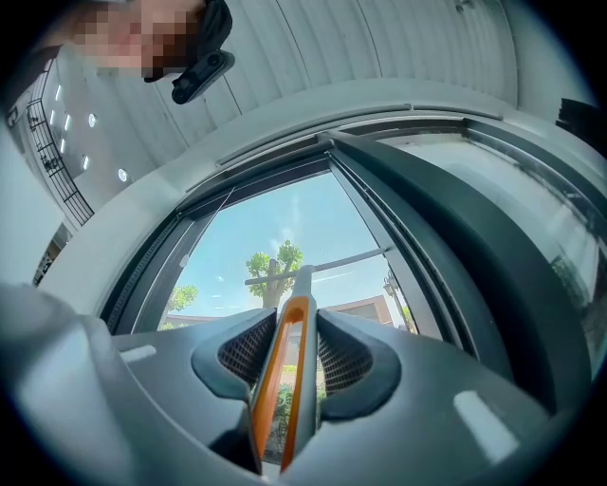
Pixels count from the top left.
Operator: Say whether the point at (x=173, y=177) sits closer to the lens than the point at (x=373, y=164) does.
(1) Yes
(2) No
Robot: (2) No
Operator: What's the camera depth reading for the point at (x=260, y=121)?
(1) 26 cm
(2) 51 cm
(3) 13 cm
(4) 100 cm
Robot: (4) 100 cm
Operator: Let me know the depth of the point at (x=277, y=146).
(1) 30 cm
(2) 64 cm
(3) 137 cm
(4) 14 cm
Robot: (2) 64 cm
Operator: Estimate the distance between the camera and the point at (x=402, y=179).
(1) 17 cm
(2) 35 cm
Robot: (1) 17 cm
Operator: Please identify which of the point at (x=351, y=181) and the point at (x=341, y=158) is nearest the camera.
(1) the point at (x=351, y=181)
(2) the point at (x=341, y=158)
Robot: (1) the point at (x=351, y=181)
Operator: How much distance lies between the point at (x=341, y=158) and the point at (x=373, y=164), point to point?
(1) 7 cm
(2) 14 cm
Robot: (2) 14 cm
